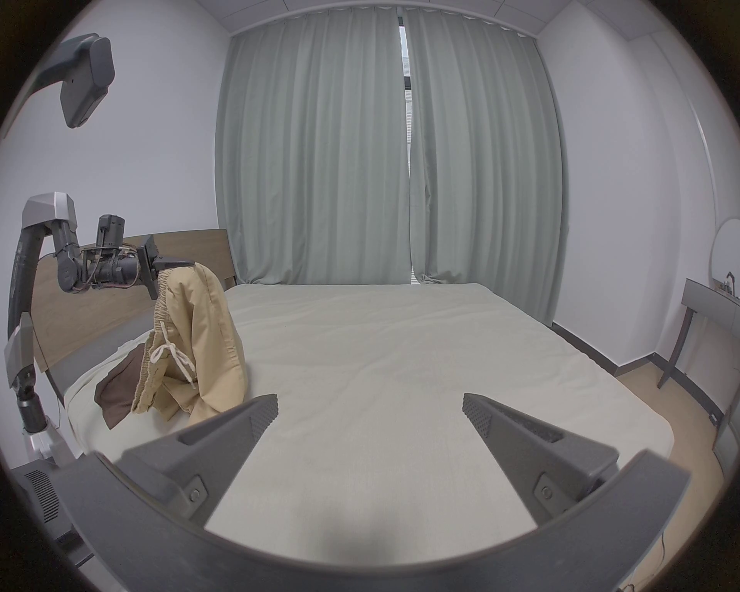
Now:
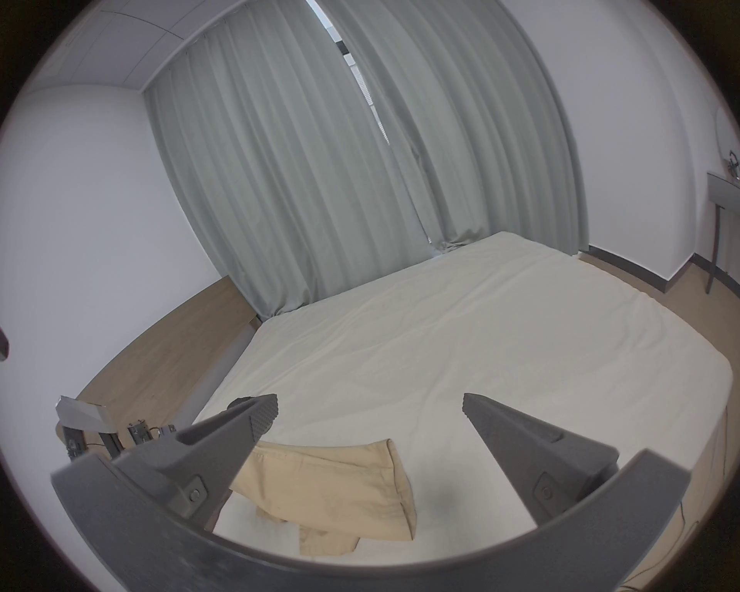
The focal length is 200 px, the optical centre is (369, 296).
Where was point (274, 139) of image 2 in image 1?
[320, 133]
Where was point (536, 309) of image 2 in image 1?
[480, 337]
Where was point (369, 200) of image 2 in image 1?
[374, 216]
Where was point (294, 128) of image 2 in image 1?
[339, 132]
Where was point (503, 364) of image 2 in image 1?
[437, 364]
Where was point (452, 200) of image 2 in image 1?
[442, 242]
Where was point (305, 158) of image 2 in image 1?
[337, 159]
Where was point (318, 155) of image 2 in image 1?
[348, 161]
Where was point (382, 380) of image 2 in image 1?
[329, 349]
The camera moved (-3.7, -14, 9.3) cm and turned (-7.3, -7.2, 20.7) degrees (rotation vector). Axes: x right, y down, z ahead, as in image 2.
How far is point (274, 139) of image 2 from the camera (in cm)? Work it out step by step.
In image 1: (320, 133)
Lens distortion: too large to triangulate
Depth ≈ 96.0 cm
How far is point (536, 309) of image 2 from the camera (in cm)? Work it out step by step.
In image 1: (480, 337)
Lens distortion: too large to triangulate
Depth ≈ 53.1 cm
